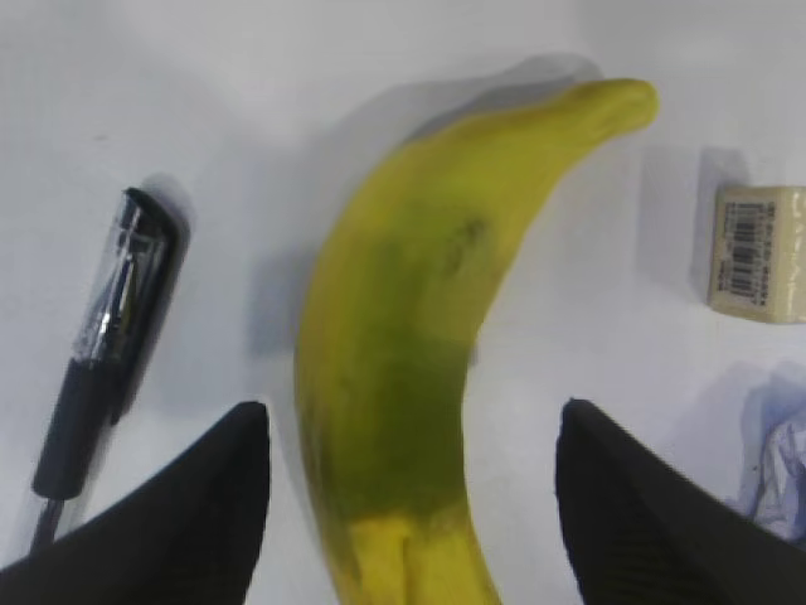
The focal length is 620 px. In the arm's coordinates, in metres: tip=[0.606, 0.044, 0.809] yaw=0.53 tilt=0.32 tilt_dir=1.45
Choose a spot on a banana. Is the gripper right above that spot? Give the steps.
Banana: at (435, 339)
Spot straight below the gripper: (415, 445)
Error right in the picture ≈ 0.002 m
Error up in the picture ≈ 0.022 m
Picture right, in the arm's axes = (cos(yaw), sin(yaw)) = (cos(0.53), sin(0.53)) = (0.863, 0.506)
Picture up, in the arm's axes = (-sin(yaw), cos(yaw)) = (-0.506, 0.863)
Move = error right × picture right + error up × picture up = 0.002 × (0.863, 0.506) + 0.022 × (-0.506, 0.863) = (-0.009, 0.020) m
Target = tip + move = (0.606, 0.044) + (-0.009, 0.020) = (0.597, 0.064) m
Length of the move = √((-0.009)² + 0.020²) = 0.022 m
Lined up (within 0.02 m)? 0.022 ≥ 0.02, so no
